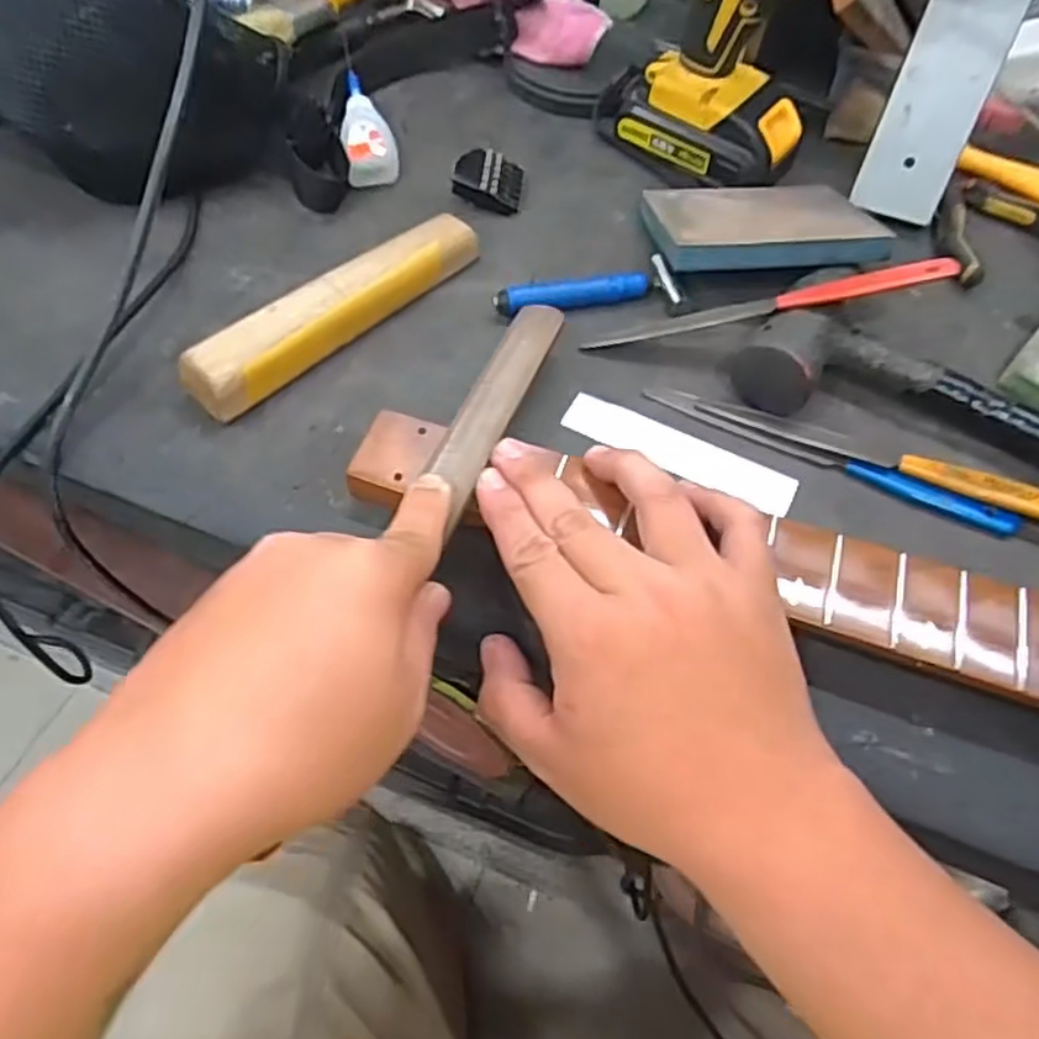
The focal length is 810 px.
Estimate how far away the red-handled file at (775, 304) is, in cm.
41.9
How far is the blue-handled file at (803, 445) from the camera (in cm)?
40.8
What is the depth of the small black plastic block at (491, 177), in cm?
50.2
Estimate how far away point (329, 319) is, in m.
0.419
